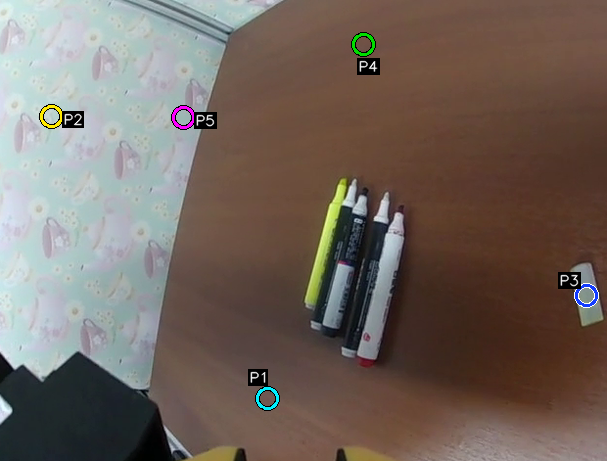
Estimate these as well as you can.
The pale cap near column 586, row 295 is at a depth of 19.9 cm.
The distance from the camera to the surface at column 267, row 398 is 41.1 cm.
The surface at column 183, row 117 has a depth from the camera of 73.7 cm.
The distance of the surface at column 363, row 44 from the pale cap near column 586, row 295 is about 34.3 cm.
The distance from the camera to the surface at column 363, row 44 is 42.0 cm.
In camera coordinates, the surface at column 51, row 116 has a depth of 57.9 cm.
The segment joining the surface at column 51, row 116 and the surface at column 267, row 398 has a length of 56.4 cm.
